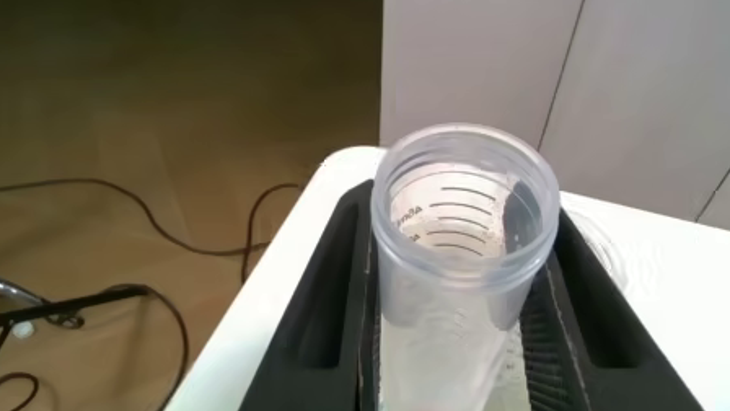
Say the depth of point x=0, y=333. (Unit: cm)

about 100.0 cm

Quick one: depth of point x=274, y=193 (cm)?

about 142.7 cm

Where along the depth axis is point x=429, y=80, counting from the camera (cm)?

about 100.6 cm

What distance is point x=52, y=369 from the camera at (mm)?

about 1094 mm

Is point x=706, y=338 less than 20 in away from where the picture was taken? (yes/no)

yes

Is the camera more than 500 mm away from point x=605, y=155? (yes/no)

yes

